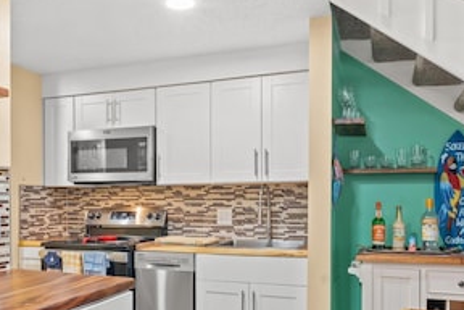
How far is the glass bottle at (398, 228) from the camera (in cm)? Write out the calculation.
Edge pixels: (399, 205), (399, 251)
Actual size ≈ 30.5 cm
Apparent size = 251 − 205 = 46 px
Focal length ≈ 460 px
Distance = focal length × actual size ÷ apparent size = 460 × 30.5 ÷ 46 = 305.0 cm
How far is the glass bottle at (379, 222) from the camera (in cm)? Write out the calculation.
Edge pixels: (378, 201), (378, 248)
Actual size ≈ 31.5 cm
Apparent size = 248 − 201 = 47 px
Distance = focal length × actual size ÷ apparent size = 460 × 31.5 ÷ 47 = 308.3 cm
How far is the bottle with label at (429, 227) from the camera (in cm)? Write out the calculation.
Edge pixels: (430, 197), (430, 251)
Actual size ≈ 34.6 cm
Apparent size = 251 − 197 = 54 px
Distance = focal length × actual size ÷ apparent size = 460 × 34.6 ÷ 54 = 294.7 cm
